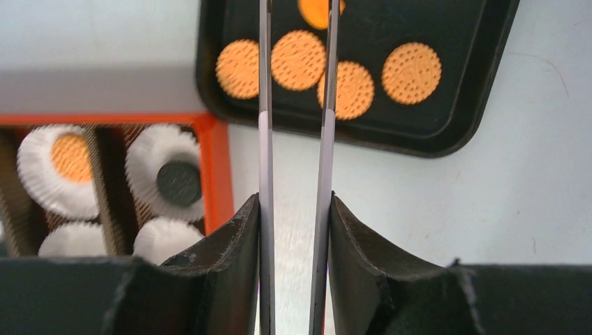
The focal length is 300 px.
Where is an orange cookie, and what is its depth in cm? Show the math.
Location: (412, 70)
Endpoints: (389, 95), (433, 51)
Apparent size = √((433 − 389)² + (95 − 51)²) = 62 px
Physical size ≈ 4.9 cm
Depth = focal length × physical size ÷ apparent size = 300 × 4.9 ÷ 62 = 23.7 cm
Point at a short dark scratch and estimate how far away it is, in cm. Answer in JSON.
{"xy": [516, 54], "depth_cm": 24.9}
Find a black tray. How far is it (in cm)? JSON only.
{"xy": [426, 129], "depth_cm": 27.0}
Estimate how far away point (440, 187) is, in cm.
28.3
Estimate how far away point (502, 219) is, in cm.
28.5
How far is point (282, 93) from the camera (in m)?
0.273
